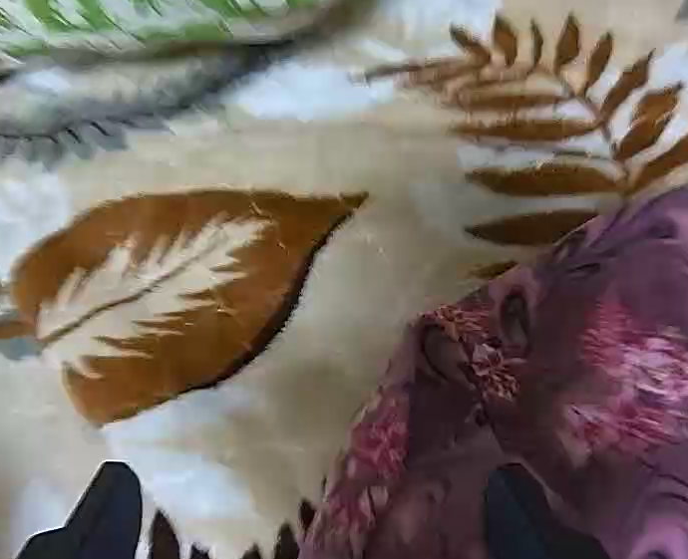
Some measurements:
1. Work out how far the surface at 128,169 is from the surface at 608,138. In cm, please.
20.2 centimeters
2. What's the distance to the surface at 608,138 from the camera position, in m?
0.206 meters
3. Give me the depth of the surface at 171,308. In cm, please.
23.1 centimeters
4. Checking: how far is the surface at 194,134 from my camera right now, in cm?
25.8 centimeters
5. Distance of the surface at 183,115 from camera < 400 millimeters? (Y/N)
Y
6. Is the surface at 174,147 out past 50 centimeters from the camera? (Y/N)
N
